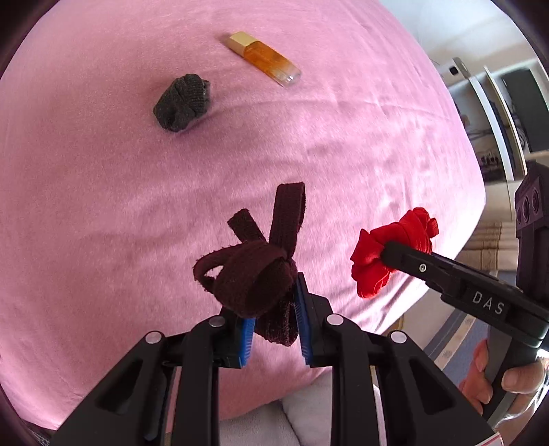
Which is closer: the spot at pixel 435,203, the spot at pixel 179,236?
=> Should be the spot at pixel 179,236.
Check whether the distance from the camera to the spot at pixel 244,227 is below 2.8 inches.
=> No.
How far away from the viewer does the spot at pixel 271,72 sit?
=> Approximately 8.7 inches.
